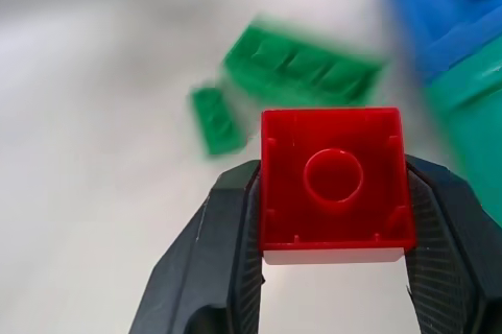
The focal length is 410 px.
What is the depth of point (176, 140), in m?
0.193
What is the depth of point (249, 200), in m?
0.076
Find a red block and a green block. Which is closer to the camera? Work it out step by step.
Red block: at (334, 176), depth: about 8.8 cm
Green block: at (223, 137), depth: about 18.8 cm
Comparison: 8.8 < 18.8
Closer: red block
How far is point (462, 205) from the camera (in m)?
0.072
